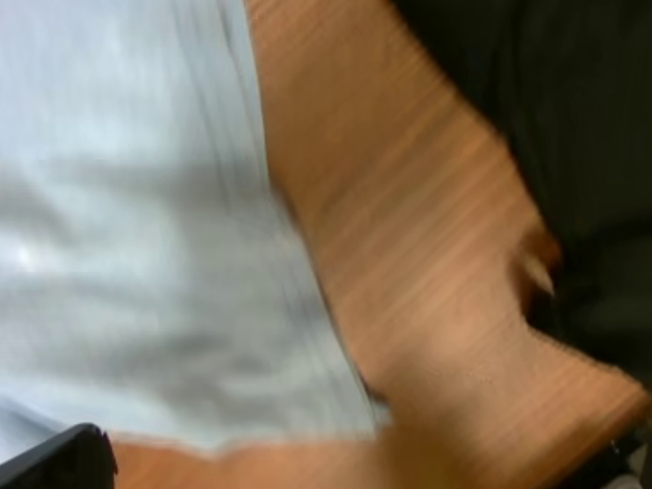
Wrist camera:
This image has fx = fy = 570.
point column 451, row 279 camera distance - 253 mm
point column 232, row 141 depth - 224 mm
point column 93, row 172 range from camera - 223 mm
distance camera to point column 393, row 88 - 225 mm
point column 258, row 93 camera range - 220 mm
